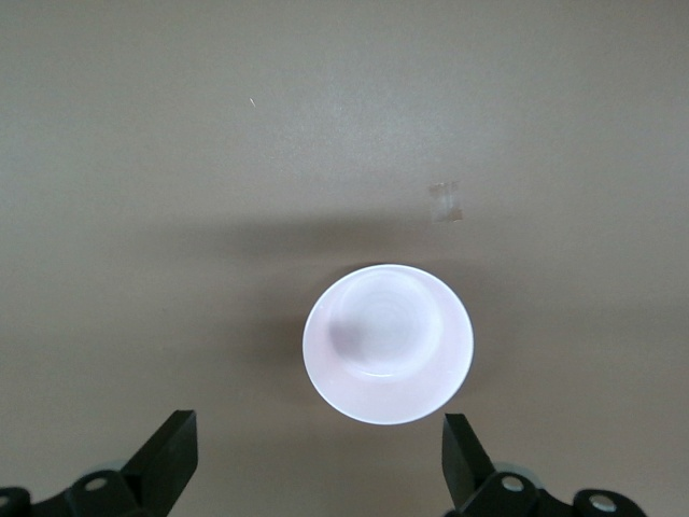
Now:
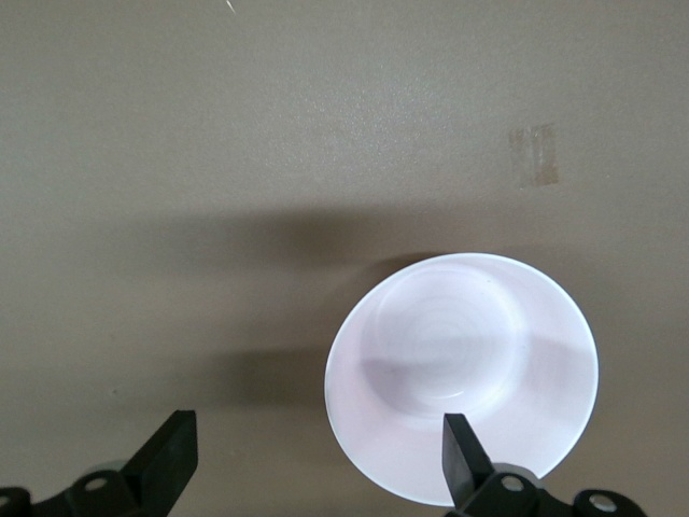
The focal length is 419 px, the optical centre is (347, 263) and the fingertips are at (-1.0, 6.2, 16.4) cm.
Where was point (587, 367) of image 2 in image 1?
[468, 348]
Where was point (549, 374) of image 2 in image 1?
[450, 349]
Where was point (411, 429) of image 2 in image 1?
[363, 380]
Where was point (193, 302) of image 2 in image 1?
[214, 286]
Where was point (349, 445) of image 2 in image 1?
[321, 387]
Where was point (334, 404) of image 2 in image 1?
[310, 361]
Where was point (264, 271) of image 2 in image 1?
[262, 267]
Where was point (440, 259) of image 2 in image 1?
[383, 266]
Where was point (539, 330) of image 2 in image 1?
[446, 319]
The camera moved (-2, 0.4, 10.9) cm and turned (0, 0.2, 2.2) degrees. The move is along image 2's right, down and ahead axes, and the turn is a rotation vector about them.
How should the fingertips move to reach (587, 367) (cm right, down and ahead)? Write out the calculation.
Same point in image 1: (468, 348)
Lens distortion: small
With the camera's turn undone = (468, 348) rotated by (0, -0.2, -2.2) degrees = (470, 343)
Parallax in x = 470 - 587 = -117 px
Pixels from centre = 470 - 347 = 123 px
Depth = (focal length * move right - pixels from centre * move ahead) / parallax = (419 * (-2) - 123 * 10.9) / (-117) = (-838 - 1340.7) / (-117) = -2178.7 / (-117) = 18.6 cm
Right of the camera: about 10.8 cm
Down from the camera: about 4.7 cm
Offset = (right, down, depth) - fingertips = (10.8, 4.7, 18.6) - (-1.0, 6.2, 16.4) = (11.8, -1.5, 2.2) cm
Is that point where the fingertips would close? no
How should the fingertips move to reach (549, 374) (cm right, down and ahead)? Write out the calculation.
Same point in image 1: (450, 349)
Lens distortion: small
With the camera's turn undone = (450, 349) rotated by (0, -0.2, -2.2) degrees = (452, 345)
Parallax in x = 452 - 549 = -97 px
Pixels from centre = 452 - 347 = 105 px
Depth = (focal length * move right - pixels from centre * move ahead) / parallax = (419 * (-2) - 105 * 10.9) / (-97) = (-838 - 1144.5) / (-97) = -1982.5 / (-97) = 20.4 cm
Right of the camera = (x - centre x) * depth / focal length = (549 - 347) * 20.4 / 419 = 9.8 cm
Down from the camera = (y - centre y) * depth / focal length = (374 - 263) * 20.4 / 419 = 5.4 cm
Offset = (right, down, depth) - fingertips = (9.8, 5.4, 20.4) - (-1.0, 6.2, 16.4) = (10.8, -0.8, 4.0) cm
Is that point where the fingertips would close? no
